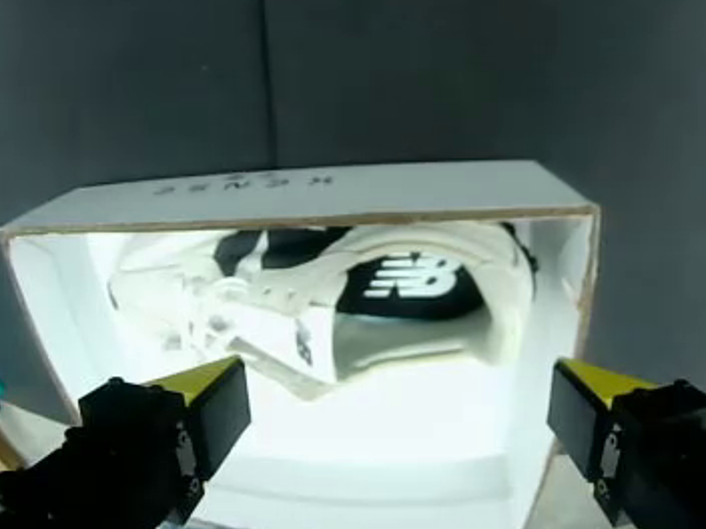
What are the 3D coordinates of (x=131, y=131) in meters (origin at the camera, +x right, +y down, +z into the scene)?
(-0.174, -0.096, 0.284)

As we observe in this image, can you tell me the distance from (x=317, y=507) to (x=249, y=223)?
11.69 inches

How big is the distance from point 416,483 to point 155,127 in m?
0.38

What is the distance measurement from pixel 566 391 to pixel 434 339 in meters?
0.11

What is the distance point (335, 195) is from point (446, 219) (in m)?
0.06

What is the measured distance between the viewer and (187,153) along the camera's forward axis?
28.6 cm

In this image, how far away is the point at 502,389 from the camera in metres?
0.33

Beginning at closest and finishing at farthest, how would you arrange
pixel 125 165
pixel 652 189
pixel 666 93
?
1. pixel 666 93
2. pixel 652 189
3. pixel 125 165

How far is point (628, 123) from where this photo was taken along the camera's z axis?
0.770ft

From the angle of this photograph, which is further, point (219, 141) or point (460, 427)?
point (460, 427)

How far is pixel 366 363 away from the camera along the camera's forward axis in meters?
0.21

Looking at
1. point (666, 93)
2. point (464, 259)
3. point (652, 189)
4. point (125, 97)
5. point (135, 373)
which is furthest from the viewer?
point (135, 373)

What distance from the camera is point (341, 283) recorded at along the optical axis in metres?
0.20

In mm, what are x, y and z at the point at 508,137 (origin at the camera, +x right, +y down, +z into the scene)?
(100, -81, 252)

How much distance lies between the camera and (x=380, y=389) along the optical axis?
34.6 cm

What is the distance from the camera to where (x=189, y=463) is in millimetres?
82

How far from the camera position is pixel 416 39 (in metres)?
0.23

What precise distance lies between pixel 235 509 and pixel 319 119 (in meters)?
0.36

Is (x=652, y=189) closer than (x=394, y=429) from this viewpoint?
Yes

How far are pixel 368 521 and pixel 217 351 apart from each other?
22.6 centimetres

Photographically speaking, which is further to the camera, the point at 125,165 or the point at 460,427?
the point at 460,427

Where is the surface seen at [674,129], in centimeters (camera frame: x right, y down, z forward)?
(23.2, -9.2, 23.0)

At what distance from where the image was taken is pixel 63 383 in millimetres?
284
